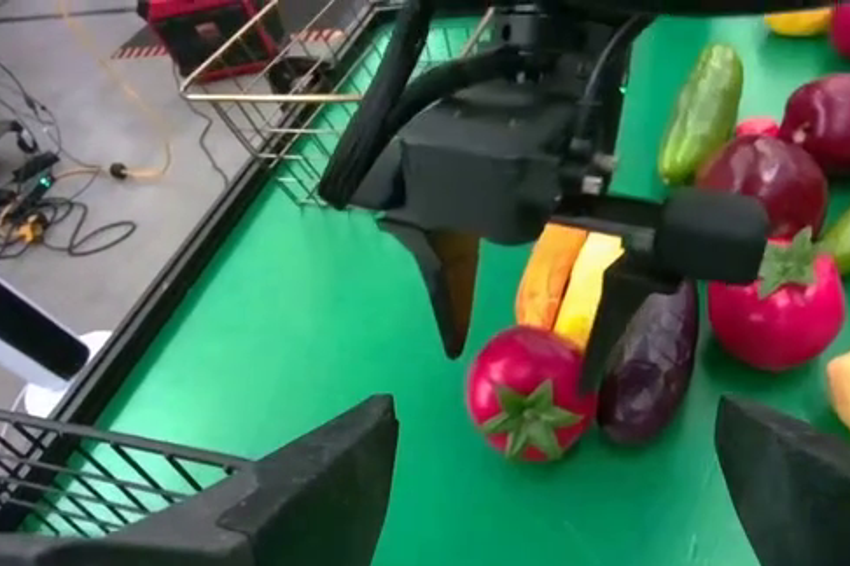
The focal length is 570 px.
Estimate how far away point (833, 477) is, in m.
0.074
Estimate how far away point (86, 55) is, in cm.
327.4
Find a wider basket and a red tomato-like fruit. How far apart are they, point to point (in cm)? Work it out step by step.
Wider basket: pixel (289, 116), depth ≈ 57.5 cm
Red tomato-like fruit: pixel (530, 409), depth ≈ 27.2 cm
Gap in the image plane ≈ 34.3 cm
Depth gap = 57.5 − 27.2 = 30.3 cm
Straight-line distance = √(gap in the image plane² + depth gap²) = √(34.3² + 30.3²) = 45.8 cm
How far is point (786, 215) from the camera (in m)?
0.323
